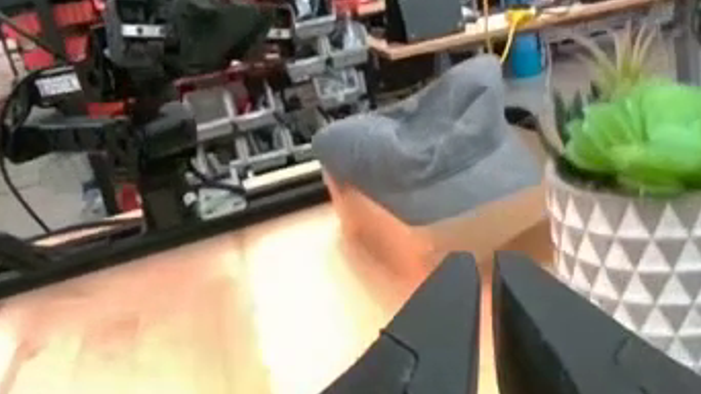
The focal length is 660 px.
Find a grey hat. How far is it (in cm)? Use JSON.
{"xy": [431, 152], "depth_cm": 57.1}
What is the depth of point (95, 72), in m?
0.662
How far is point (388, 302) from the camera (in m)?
0.526
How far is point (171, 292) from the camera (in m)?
0.622
